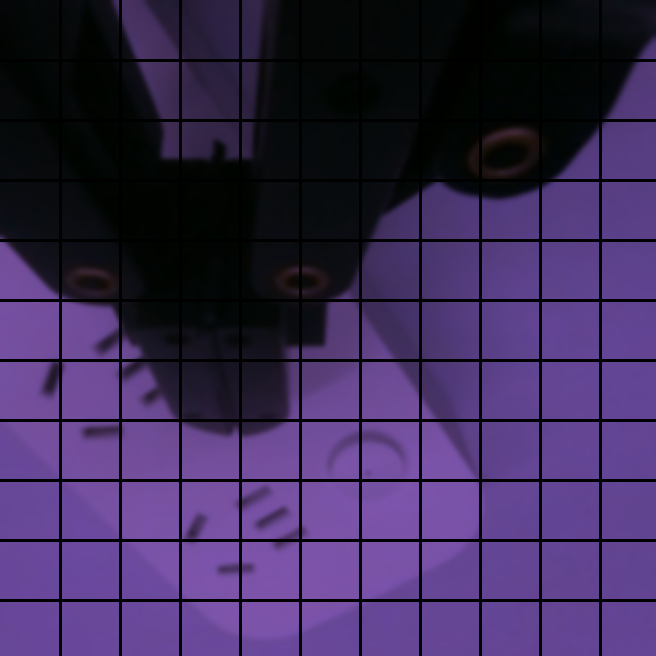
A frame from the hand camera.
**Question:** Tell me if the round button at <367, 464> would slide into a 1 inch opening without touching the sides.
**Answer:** Yes

